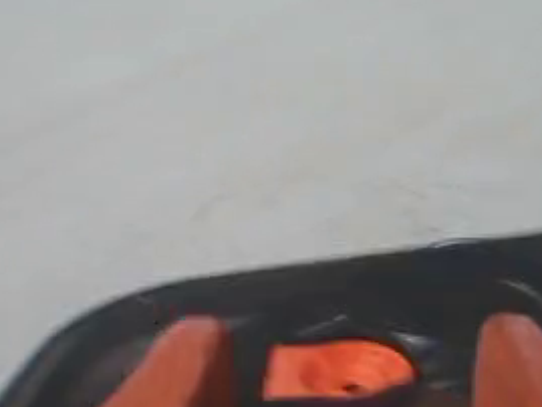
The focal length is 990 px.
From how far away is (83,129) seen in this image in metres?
0.49

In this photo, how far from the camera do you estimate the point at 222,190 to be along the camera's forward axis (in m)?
0.46

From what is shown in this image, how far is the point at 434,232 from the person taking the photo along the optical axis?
0.43 meters

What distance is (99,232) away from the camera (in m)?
0.45

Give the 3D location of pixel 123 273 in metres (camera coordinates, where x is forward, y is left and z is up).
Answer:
(0.427, 0.062, -0.029)

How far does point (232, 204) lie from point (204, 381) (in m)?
0.35

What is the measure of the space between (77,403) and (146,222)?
12.7cm

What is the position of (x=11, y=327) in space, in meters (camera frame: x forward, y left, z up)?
(0.411, 0.103, -0.049)

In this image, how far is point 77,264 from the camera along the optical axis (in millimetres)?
433

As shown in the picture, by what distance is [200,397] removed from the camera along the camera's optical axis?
0.330 feet

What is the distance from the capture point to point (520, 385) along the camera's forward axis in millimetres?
98

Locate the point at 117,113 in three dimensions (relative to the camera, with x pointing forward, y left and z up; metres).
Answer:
(0.503, 0.077, 0.045)

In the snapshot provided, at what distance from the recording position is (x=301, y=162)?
469 mm

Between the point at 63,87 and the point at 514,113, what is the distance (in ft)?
0.76

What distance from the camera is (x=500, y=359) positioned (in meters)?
0.11

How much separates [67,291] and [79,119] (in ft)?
0.36
